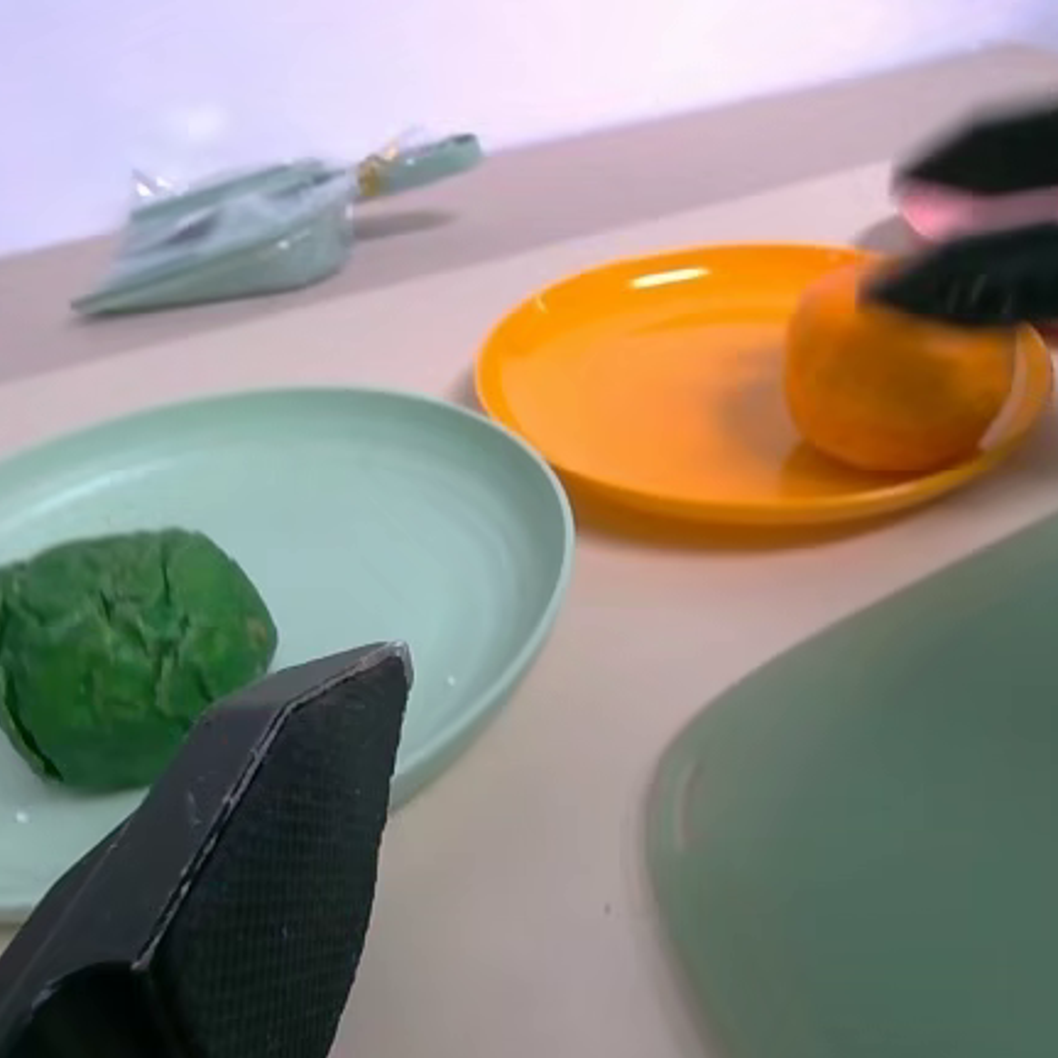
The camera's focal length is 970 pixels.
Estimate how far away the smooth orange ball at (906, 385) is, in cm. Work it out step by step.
Actual size ≈ 7.1 cm
Opposite edges: (788, 327), (997, 429)
Size in the image = sqrt((997 - 788)^2 + (429 - 327)^2) = 233 px
Distance from the camera = focal length * actual size / size in the image = 970 * 7.1 / 233 = 29.6 cm
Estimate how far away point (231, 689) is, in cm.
21.4
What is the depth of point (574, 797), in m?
0.213
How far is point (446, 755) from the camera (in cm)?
21.2
